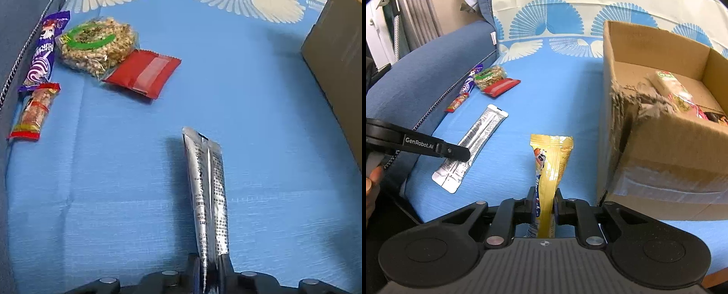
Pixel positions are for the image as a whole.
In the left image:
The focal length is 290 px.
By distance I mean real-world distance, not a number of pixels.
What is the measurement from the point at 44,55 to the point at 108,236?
20.7 centimetres

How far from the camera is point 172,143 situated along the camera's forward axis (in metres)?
0.238

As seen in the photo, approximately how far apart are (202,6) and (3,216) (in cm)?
42.7

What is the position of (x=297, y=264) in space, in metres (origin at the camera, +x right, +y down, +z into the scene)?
(0.084, 0.084, 0.180)

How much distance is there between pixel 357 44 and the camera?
0.864 ft

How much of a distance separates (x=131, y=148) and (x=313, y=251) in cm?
16.6

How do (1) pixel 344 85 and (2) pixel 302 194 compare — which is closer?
(2) pixel 302 194

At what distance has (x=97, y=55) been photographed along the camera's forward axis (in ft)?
0.882

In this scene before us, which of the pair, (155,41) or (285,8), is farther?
(285,8)

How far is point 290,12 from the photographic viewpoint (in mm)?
498

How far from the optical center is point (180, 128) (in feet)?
0.821

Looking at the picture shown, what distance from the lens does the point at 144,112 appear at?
25.7cm

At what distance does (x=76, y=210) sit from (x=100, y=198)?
0.020m

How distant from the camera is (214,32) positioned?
1.259 ft

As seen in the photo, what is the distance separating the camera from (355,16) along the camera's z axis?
264 millimetres

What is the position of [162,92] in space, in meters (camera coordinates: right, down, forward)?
(-0.019, -0.054, 0.279)

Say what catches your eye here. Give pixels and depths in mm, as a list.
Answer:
- purple bar (43, 47): 269 mm
- red packet (143, 72): 274 mm
- long silver snack packet (208, 189): 173 mm
- small red-ended bar (34, 111): 232 mm

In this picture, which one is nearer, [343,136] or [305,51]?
[343,136]
